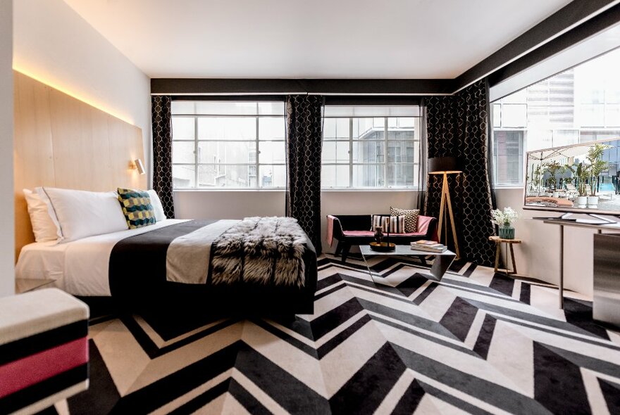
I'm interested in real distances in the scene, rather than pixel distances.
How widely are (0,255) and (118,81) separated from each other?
330 cm

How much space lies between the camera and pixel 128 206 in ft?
9.71

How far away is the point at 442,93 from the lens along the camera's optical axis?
4594 millimetres

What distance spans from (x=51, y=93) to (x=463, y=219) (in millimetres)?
5164

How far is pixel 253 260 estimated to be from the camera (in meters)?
2.09

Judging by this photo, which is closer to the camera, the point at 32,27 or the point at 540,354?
the point at 540,354

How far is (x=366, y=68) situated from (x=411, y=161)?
71.4 inches

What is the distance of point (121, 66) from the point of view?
3.70 meters

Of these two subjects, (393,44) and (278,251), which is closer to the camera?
(278,251)

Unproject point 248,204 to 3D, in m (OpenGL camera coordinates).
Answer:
(-1.05, 0.05, -4.77)

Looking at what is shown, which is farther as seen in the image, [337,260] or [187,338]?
[337,260]

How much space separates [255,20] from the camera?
2990mm

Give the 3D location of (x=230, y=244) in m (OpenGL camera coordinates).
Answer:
(-0.61, -0.28, -2.13)

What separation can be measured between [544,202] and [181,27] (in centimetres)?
446

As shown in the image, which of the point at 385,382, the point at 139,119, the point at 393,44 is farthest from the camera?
the point at 139,119

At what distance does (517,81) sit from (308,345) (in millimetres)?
4276

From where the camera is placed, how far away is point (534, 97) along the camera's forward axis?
12.4ft

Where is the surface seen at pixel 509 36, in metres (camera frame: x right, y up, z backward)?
(2.36, 2.03, -3.32)

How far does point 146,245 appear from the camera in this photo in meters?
2.15

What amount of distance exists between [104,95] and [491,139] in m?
5.14

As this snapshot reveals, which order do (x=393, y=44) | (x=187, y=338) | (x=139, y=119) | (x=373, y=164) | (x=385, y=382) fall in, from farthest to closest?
1. (x=373, y=164)
2. (x=139, y=119)
3. (x=393, y=44)
4. (x=187, y=338)
5. (x=385, y=382)

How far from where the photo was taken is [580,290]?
2.87m

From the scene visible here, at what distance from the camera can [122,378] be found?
1552 mm
